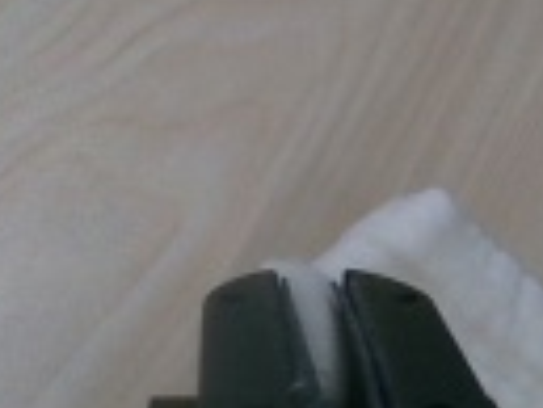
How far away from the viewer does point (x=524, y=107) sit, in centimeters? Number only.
21.1
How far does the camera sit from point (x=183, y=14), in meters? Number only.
0.187
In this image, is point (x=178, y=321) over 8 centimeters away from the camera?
yes
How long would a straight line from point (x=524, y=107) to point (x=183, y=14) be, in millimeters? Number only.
80
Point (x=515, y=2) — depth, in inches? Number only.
9.0
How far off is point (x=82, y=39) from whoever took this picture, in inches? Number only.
6.9
